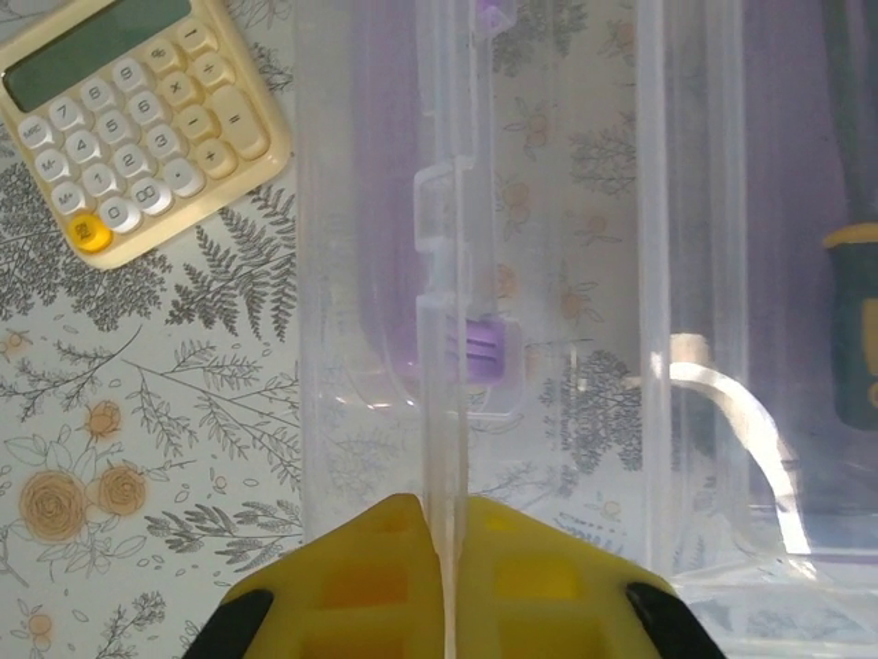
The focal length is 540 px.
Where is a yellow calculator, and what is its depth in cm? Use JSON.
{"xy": [144, 120], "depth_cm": 25.7}
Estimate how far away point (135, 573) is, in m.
0.284
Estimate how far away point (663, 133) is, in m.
0.255
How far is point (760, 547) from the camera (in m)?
0.245
